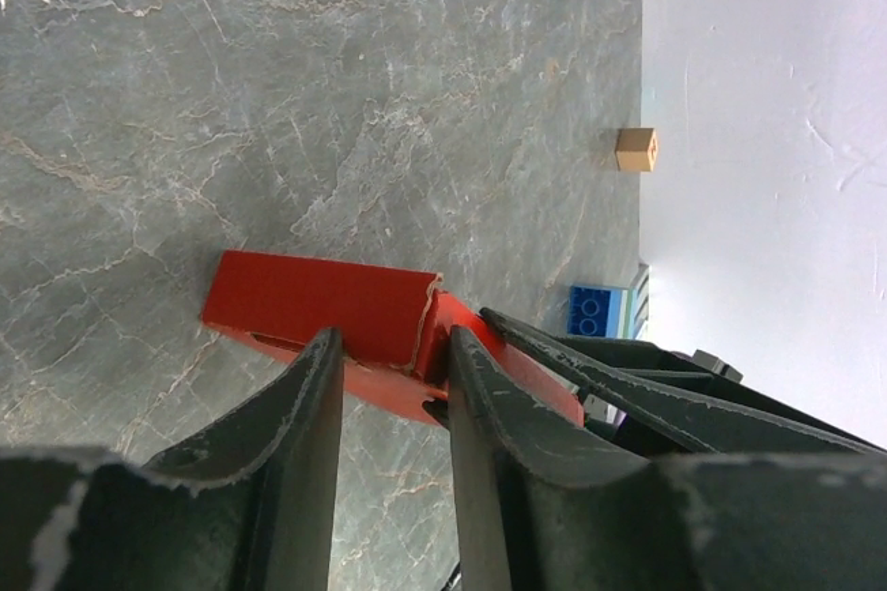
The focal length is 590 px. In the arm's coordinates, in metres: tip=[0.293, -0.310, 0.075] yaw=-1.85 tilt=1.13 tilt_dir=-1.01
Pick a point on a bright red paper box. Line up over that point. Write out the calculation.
Bright red paper box: at (305, 294)
Going straight down, the gripper lands at: (393, 339)
Error right in the image ≈ -0.002 m
Error up in the image ≈ 0.009 m
Image right, in the arm's axes = (cos(yaw), sin(yaw)) = (cos(-1.85), sin(-1.85)) = (-0.276, -0.961)
Image up, in the arm's axes = (-sin(yaw), cos(yaw)) = (0.961, -0.276)
Move = error right × image right + error up × image up = -0.002 × (-0.276, -0.961) + 0.009 × (0.961, -0.276) = (0.009, -0.001) m
New position = tip + move = (0.293, -0.310) + (0.009, -0.001) = (0.302, -0.311) m
Length of the move = √(0.009² + (-0.001)²) = 0.009 m
Lined up before the move (within 0.02 m)? 0.009 < 0.02, so yes
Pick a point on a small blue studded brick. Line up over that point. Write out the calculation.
Small blue studded brick: at (593, 309)
Going straight down, the gripper lands at: (393, 339)
Error right in the image ≈ 0.364 m
Error up in the image ≈ -0.065 m, after correcting for the viewing angle (in raw pixels, the point is above the landing spot)
Image right, in the arm's axes = (cos(yaw), sin(yaw)) = (cos(-1.85), sin(-1.85)) = (-0.276, -0.961)
Image up, in the arm's axes = (-sin(yaw), cos(yaw)) = (0.961, -0.276)
Move = error right × image right + error up × image up = 0.364 × (-0.276, -0.961) + (-0.065) × (0.961, -0.276) = (-0.163, -0.332) m
New position = tip + move = (0.293, -0.310) + (-0.163, -0.332) = (0.130, -0.642) m
Length of the move = √((-0.163)² + (-0.332)²) = 0.370 m
Lined up before the move (within 0.02 m)? 0.370 ≥ 0.02, so no
